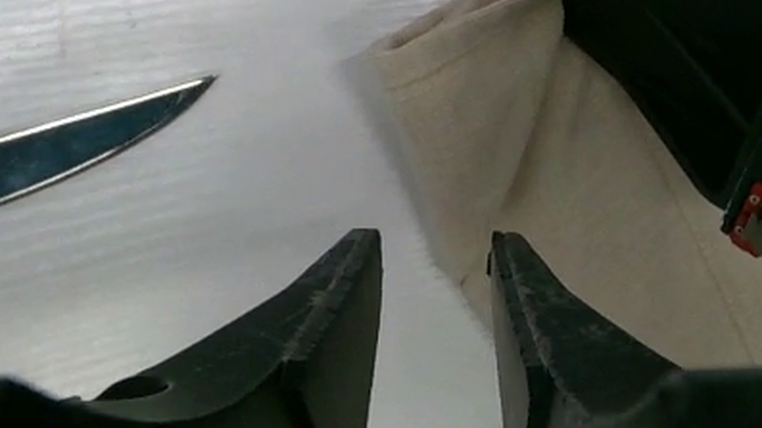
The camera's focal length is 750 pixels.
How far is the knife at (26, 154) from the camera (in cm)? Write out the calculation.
True span ≈ 1.6 cm
Edges: (19, 131), (36, 188)
Span in pixels = √((36 − 19)² + (188 − 131)²) = 59 px
Distance from the camera = focal length × true span ÷ span in pixels = 750 × 1.6 ÷ 59 = 20.3 cm
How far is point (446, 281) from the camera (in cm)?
23.2
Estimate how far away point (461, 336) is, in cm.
23.5
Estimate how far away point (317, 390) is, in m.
0.085
